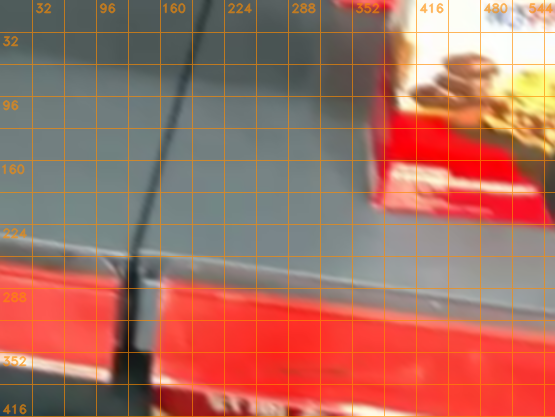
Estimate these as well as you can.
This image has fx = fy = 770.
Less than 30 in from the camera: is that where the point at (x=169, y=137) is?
yes
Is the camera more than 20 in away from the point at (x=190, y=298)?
no
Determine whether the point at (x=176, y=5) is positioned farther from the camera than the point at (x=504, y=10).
yes
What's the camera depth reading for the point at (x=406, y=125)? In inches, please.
around 10.9 in
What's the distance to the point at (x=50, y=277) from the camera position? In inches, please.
around 10.7 in
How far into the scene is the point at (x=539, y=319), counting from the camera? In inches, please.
around 10.8 in
